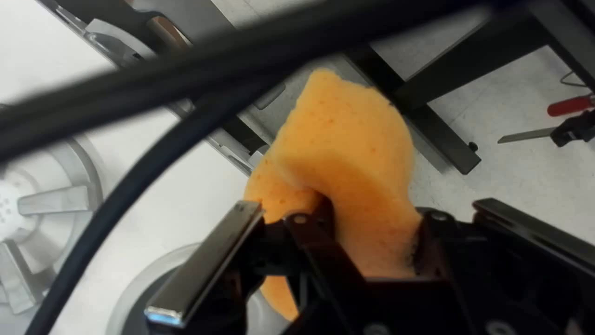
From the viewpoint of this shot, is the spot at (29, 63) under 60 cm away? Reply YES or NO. YES
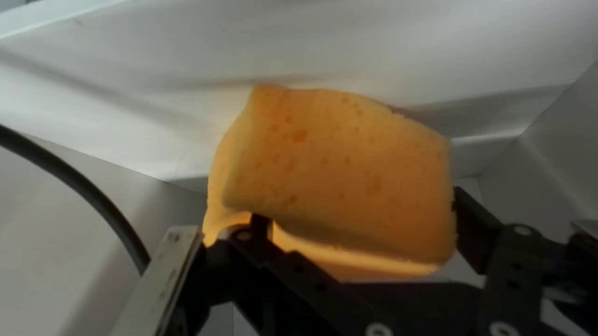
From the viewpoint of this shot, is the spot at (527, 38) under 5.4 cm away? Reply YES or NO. NO
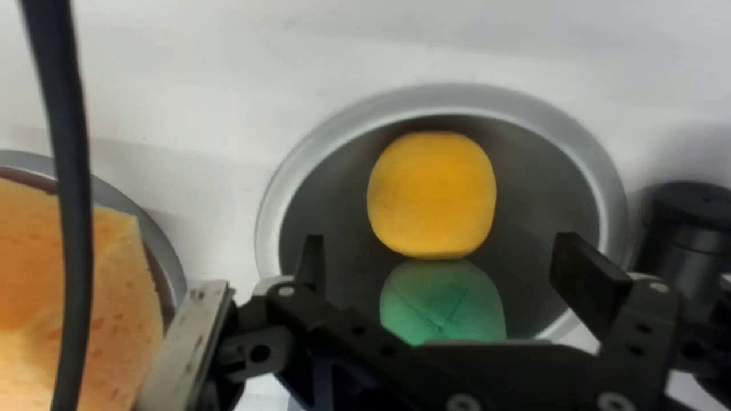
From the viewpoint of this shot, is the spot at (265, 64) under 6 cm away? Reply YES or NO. NO
